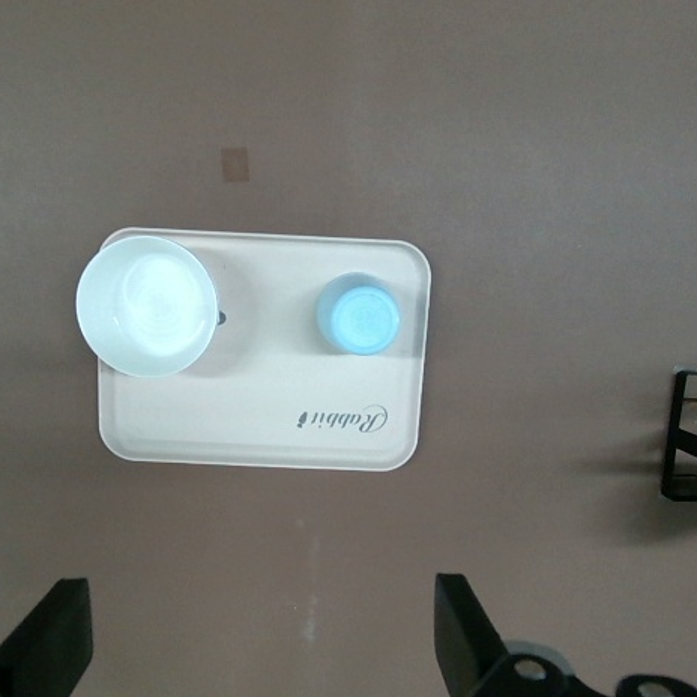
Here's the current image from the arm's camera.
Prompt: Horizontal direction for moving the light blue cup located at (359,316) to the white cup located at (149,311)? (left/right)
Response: left

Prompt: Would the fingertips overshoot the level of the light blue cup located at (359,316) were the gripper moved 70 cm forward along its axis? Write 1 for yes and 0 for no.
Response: 1

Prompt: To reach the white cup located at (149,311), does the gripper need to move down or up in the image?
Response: up

